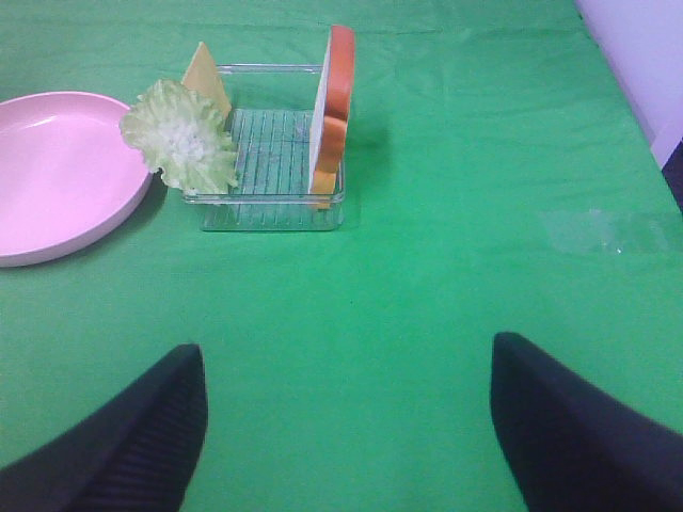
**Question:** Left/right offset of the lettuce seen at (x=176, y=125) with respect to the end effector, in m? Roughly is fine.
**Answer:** Left: 0.13 m.

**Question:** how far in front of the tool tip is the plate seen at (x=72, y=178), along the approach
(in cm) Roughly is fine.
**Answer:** 37 cm.

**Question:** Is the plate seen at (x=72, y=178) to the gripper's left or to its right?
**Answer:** Left.

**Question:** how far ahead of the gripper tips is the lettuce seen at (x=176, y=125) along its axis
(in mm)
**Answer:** 352 mm.

